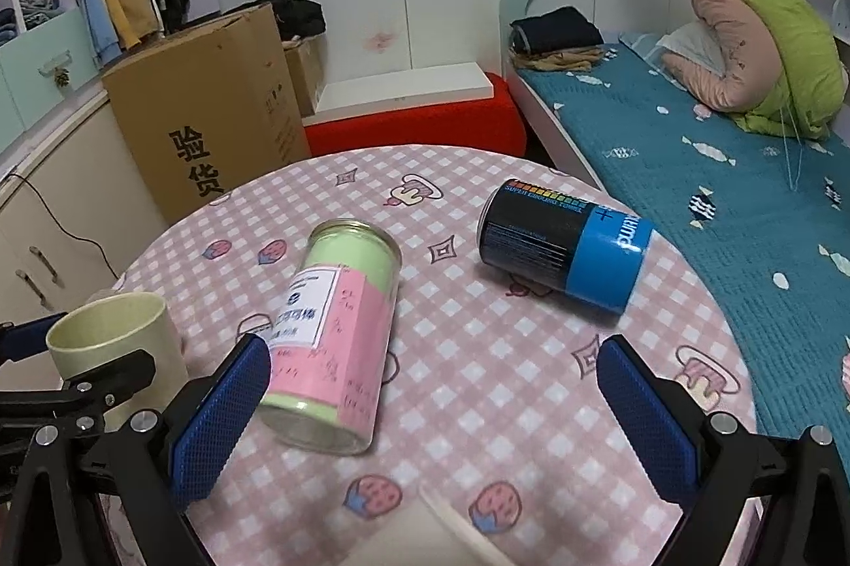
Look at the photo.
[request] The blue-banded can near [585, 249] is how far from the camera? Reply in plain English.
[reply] 232 mm, roughly.
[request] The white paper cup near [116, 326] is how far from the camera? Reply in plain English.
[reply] 177 mm, roughly.
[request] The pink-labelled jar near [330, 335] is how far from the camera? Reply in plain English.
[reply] 196 mm, roughly.
